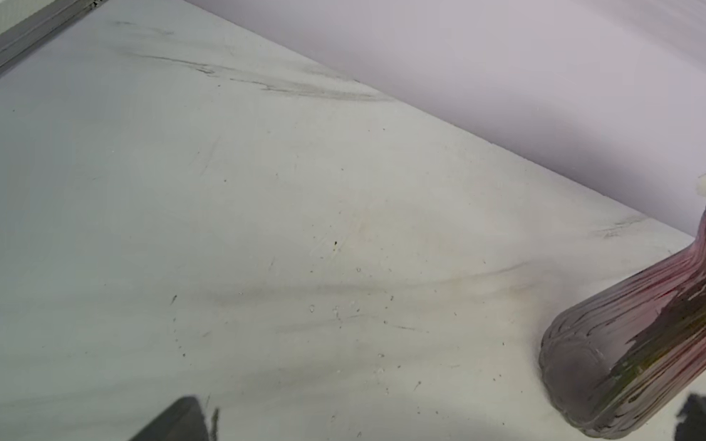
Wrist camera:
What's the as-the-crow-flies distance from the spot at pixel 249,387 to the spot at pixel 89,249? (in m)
0.148
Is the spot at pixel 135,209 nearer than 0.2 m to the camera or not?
Nope
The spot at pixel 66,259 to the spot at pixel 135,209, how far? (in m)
0.056
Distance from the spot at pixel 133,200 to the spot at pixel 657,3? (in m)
0.531
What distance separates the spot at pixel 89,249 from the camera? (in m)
0.395
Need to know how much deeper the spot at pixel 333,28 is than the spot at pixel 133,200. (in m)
0.142
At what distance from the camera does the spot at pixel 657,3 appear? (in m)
0.441
